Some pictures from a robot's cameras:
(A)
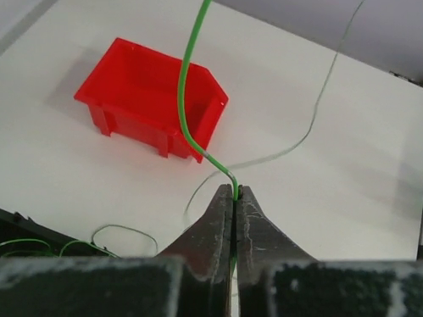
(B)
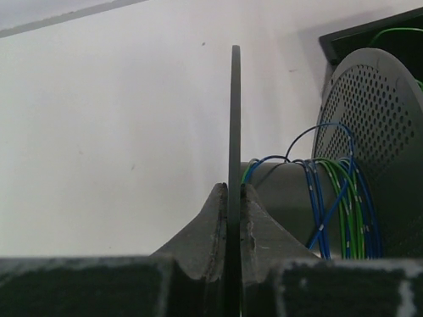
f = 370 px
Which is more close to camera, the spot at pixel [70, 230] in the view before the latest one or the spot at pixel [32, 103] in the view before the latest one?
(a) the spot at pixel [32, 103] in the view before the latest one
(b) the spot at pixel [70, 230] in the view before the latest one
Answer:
(b) the spot at pixel [70, 230] in the view before the latest one
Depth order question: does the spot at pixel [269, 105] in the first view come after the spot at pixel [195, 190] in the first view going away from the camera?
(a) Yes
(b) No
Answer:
(a) Yes
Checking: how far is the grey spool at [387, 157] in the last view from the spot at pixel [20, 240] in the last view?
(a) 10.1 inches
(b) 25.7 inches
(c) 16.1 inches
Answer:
(c) 16.1 inches
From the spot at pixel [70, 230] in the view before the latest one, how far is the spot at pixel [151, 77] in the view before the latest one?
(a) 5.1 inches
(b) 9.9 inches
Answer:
(b) 9.9 inches
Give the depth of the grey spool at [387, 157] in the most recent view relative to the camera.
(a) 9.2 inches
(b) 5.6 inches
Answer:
(b) 5.6 inches
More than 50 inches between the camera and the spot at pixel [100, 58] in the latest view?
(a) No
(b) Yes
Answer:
(a) No
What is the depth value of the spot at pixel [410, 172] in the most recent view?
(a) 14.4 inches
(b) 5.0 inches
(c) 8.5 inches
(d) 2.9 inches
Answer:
(b) 5.0 inches
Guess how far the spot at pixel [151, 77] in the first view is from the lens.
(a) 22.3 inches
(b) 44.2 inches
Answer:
(a) 22.3 inches
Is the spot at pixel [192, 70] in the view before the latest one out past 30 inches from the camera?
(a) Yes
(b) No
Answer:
(b) No
